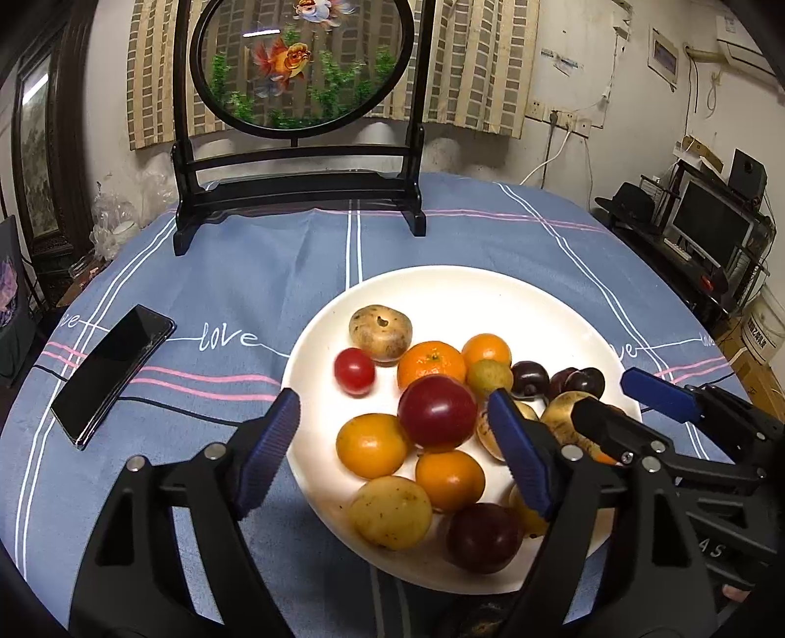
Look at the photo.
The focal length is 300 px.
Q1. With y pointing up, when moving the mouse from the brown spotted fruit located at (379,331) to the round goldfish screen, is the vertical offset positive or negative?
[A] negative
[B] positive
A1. [B] positive

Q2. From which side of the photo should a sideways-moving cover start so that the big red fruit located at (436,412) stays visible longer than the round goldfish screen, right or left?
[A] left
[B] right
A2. [A] left

